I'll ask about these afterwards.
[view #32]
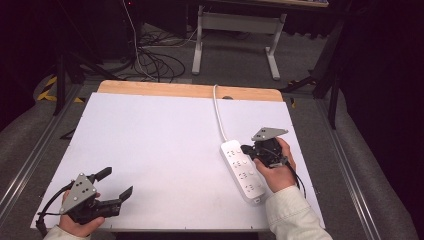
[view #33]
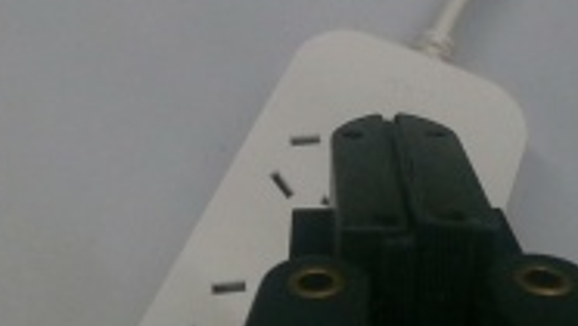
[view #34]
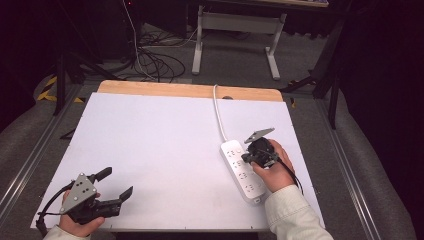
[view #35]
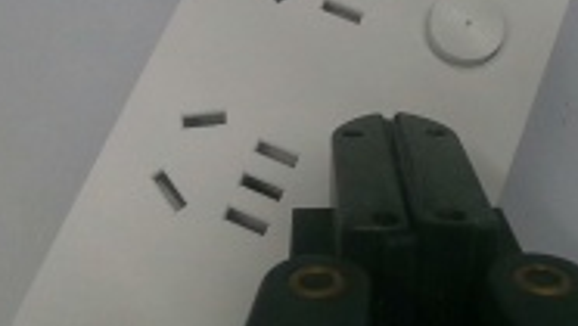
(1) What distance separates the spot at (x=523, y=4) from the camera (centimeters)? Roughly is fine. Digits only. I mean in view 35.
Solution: 12
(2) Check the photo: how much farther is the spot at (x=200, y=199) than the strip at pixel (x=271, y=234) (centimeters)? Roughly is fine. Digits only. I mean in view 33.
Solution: 4
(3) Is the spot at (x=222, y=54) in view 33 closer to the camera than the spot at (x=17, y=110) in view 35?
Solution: No.
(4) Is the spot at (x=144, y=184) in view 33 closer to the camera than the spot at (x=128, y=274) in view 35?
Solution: No.
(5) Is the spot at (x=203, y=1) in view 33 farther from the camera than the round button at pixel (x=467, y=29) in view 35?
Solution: Yes.
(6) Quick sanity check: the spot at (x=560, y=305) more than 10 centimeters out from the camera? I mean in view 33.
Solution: No.
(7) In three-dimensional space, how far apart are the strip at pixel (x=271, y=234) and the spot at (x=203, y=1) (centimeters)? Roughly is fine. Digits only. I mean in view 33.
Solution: 10
